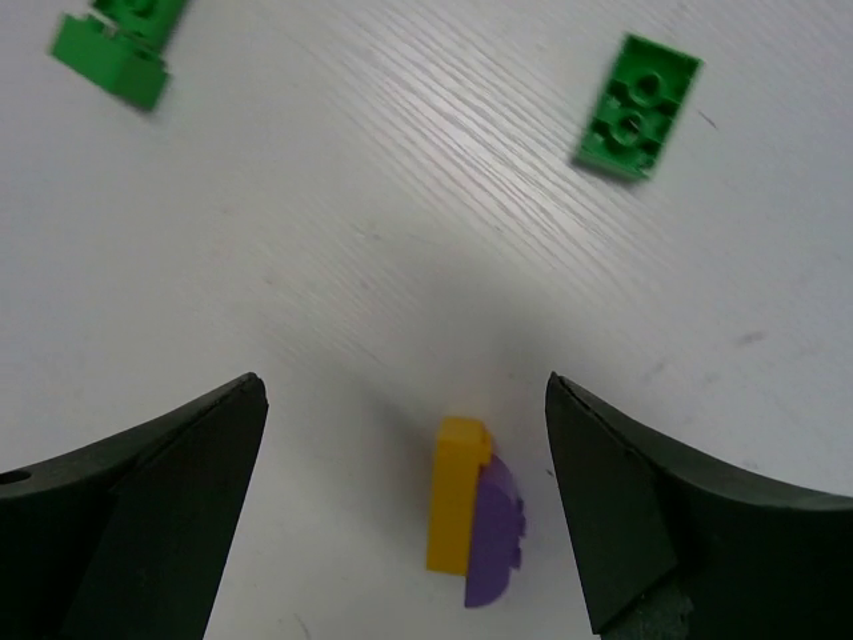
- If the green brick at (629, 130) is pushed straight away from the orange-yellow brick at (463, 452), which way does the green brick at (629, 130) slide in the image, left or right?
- right
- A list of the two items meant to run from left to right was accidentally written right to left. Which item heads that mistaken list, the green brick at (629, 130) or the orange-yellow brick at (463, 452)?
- the green brick
